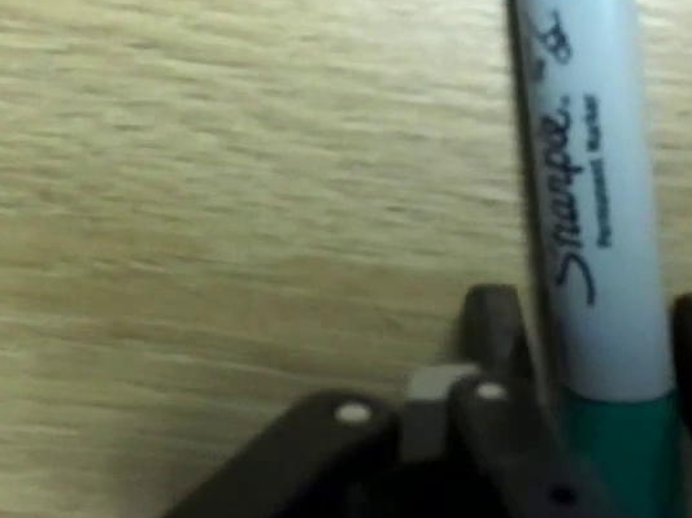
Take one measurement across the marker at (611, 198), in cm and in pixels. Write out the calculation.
Real size ≈ 1.8 cm
Opposite edges: (538, 206), (651, 194)
Size in pixels = sqrt((651 - 538)^2 + (206 - 194)^2) = 114 px
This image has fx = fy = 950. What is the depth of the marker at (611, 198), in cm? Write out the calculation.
Distance from the camera = focal length * real size / size in pixels = 950 * 1.8 / 114 = 15.0 cm
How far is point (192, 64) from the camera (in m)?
0.163
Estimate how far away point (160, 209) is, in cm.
17.0
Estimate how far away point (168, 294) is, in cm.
17.5
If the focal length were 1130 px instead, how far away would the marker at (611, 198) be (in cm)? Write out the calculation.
Distance from the camera = focal length * real size / size in pixels = 1130 * 1.8 / 114 = 17.8 cm
